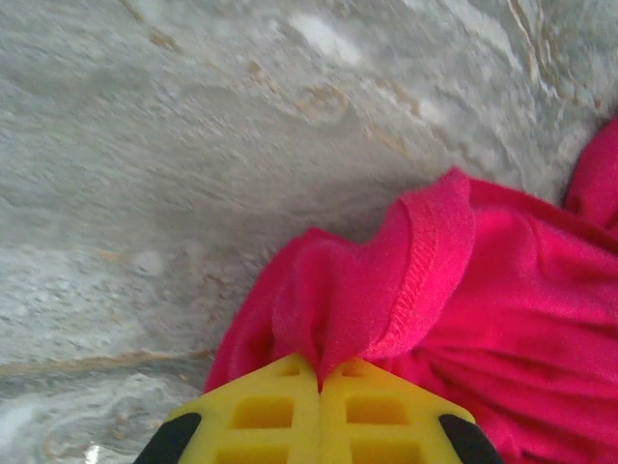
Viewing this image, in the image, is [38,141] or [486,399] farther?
[486,399]

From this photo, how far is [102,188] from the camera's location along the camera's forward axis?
0.446 ft

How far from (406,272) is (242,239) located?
79 millimetres

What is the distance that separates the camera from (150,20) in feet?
0.441

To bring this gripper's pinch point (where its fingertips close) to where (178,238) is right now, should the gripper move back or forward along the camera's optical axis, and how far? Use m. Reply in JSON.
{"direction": "forward", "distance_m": 0.053}

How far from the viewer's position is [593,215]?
190 millimetres

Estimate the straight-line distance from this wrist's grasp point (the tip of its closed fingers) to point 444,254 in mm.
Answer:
45

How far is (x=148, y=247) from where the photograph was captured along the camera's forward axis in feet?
0.469

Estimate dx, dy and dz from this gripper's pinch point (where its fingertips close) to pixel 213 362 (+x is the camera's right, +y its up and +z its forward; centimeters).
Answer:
(-3.9, -1.4, 5.0)

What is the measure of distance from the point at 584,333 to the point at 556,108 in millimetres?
113

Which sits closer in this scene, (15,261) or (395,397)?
(395,397)

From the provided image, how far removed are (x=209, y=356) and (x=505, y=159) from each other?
0.167 m

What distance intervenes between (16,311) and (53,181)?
0.048 m

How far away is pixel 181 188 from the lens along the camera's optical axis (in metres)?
0.144

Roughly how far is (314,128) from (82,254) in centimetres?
10.1

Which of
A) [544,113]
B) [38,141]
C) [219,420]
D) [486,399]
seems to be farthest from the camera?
[544,113]

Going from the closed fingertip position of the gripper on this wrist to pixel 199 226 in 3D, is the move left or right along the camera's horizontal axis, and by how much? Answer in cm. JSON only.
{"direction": "left", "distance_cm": 4.6}

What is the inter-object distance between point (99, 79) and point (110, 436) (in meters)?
0.134

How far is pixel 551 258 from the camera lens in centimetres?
16.9

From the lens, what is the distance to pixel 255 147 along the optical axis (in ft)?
0.494

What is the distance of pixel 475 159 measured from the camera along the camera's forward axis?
183 mm

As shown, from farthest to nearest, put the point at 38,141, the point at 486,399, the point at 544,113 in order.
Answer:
the point at 544,113
the point at 486,399
the point at 38,141

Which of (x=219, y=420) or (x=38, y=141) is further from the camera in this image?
(x=38, y=141)

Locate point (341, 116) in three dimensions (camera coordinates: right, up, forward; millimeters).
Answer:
(12, 49, 160)

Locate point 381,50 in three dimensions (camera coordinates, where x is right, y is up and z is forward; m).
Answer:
(0.029, 0.078, 0.162)

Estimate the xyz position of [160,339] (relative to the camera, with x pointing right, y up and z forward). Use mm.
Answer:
(-60, -42, 148)

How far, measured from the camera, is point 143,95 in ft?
0.448
